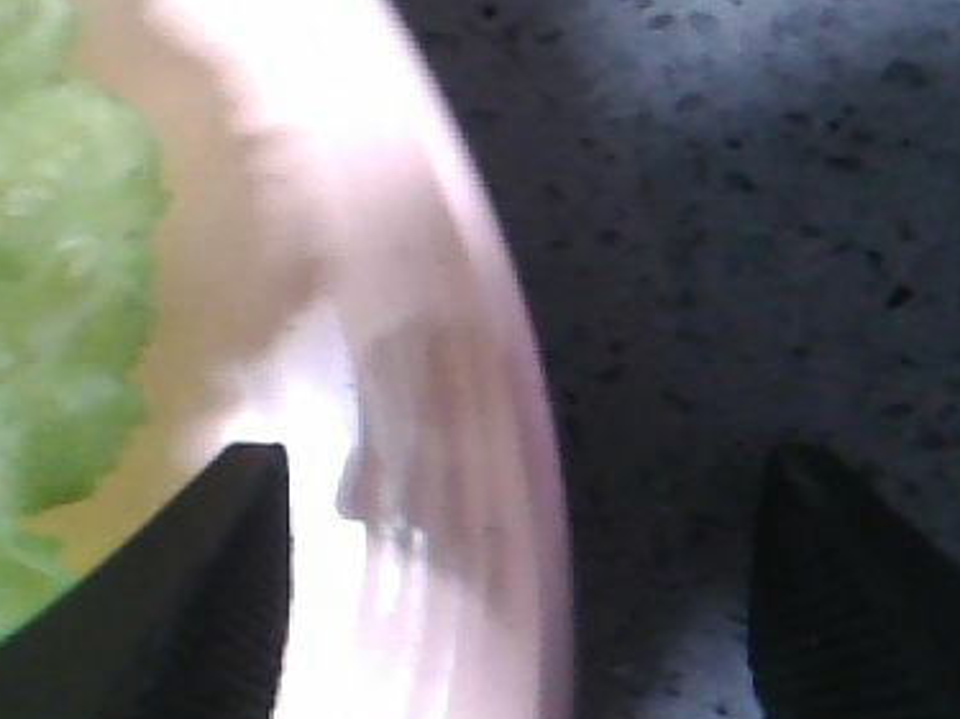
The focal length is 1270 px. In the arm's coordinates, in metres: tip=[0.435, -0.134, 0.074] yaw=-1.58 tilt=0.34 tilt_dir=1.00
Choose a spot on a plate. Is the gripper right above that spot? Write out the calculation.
Plate: at (341, 310)
Going straight down, the gripper lands at: (532, 540)
Gap right in the picture ≈ -0.024 m
Gap up in the picture ≈ 0.018 m
Picture right, in the arm's axes = (cos(yaw), sin(yaw)) = (cos(-1.58), sin(-1.58)) = (-0.009, -1.000)
Picture up, in the arm's axes = (-sin(yaw), cos(yaw)) = (1.000, -0.009)
Move = gap right × picture right + gap up × picture up = -0.024 × (-0.009, -1.000) + 0.018 × (1.000, -0.009) = (0.018, 0.024) m
Target = tip + move = (0.435, -0.134) + (0.018, 0.024) = (0.453, -0.110) m
Distance to move = √(0.018² + 0.024²) = 0.030 m
Lined up (within 0.02 m)? 0.030 ≥ 0.02, so no
